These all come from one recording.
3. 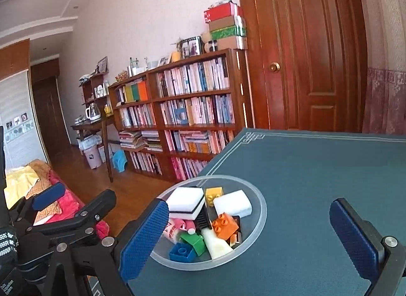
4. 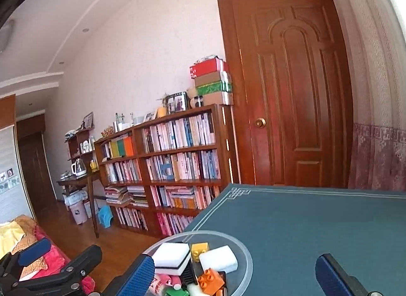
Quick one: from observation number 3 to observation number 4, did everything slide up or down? down
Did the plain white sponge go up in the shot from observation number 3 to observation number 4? no
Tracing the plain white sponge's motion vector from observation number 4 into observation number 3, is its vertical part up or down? up
